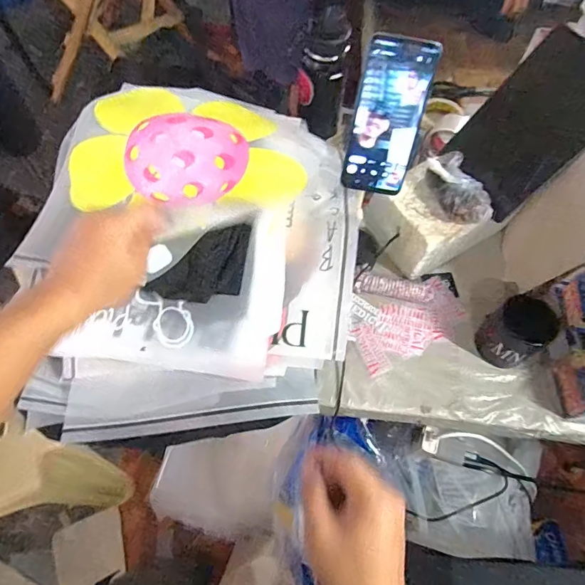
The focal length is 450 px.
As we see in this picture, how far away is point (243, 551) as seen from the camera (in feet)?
3.999

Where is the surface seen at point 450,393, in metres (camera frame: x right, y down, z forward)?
(0.236, 0.152, 0.669)

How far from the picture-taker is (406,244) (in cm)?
72.3

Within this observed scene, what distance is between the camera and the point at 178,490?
4.293ft

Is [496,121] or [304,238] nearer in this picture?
[304,238]

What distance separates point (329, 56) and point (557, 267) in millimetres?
483

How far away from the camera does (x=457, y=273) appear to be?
2.651 ft

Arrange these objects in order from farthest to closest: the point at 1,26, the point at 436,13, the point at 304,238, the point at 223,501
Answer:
the point at 1,26 → the point at 223,501 → the point at 436,13 → the point at 304,238

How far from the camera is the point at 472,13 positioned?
3.813ft

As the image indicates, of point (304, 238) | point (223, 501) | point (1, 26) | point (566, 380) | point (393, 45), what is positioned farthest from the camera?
point (1, 26)

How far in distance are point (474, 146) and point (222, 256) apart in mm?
501

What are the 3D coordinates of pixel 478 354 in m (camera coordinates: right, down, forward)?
(0.296, 0.098, 0.710)

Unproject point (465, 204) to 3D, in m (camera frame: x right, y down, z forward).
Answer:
(0.256, -0.130, 0.662)

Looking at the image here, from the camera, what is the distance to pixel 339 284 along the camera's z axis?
0.545 metres

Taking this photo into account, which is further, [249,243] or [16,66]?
[16,66]

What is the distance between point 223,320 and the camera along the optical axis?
1.629ft

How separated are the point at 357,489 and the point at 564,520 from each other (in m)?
1.373

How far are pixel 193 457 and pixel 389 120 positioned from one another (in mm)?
1154

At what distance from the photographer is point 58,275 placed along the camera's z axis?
0.372 metres

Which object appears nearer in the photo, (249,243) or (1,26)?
(249,243)

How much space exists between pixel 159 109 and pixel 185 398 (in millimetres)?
370

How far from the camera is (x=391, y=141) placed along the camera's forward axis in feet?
1.706

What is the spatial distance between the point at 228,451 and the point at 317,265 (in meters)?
1.003
